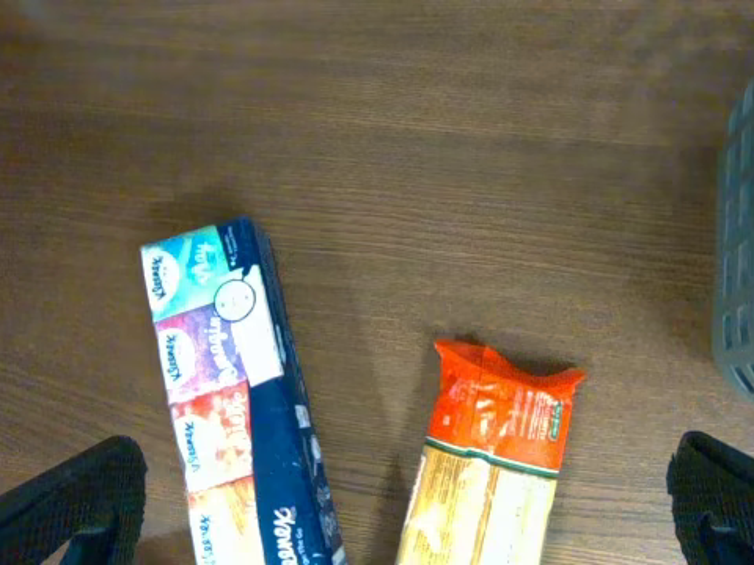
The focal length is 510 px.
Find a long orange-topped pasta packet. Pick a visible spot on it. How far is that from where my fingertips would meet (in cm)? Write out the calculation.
Where the fingertips would meet: pixel (416, 463), depth ≈ 9.5 cm
Long orange-topped pasta packet: pixel (481, 499), depth ≈ 29.9 cm
Ahead = object depth − fingertip depth = 29.9 − 9.5 = 20.4 cm
Right of the fingertips ≈ 3.6 cm
Down from the fingertips ≈ 9.4 cm
Total distance = √(ahead² + right² + down²) = √(20.4² + 3.6² + 9.4²) = 22.7 cm
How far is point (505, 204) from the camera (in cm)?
37.7
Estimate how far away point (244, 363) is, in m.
0.310
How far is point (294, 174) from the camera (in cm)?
40.1
